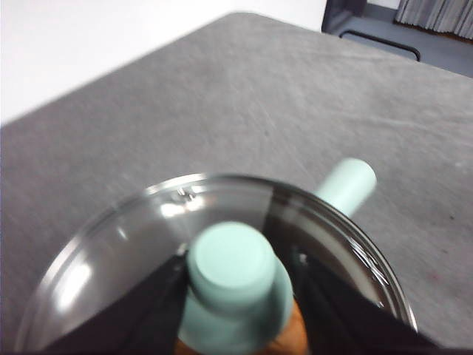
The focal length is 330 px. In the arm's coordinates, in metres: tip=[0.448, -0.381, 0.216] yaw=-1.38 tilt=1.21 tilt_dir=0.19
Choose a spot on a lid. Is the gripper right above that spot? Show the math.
Lid: pixel (122, 245)
Where the gripper would land: (244, 258)
Gap right in the image ≈ -0.064 m
Gap up in the image ≈ 0.037 m
Image right, in the arm's axes = (cos(yaw), sin(yaw)) = (cos(-1.38), sin(-1.38)) = (0.190, -0.982)
Image up, in the arm's axes = (-sin(yaw), cos(yaw)) = (0.982, 0.190)
Move = gap right × image right + gap up × image up = -0.064 × (0.190, -0.982) + 0.037 × (0.982, 0.190) = (0.024, 0.070) m
Goal = tip + move = (0.448, -0.381) + (0.024, 0.070) = (0.472, -0.311) m
Length of the move = √(0.024² + 0.070²) = 0.074 m
Lined up (within 0.02 m)? 0.074 ≥ 0.02, so no
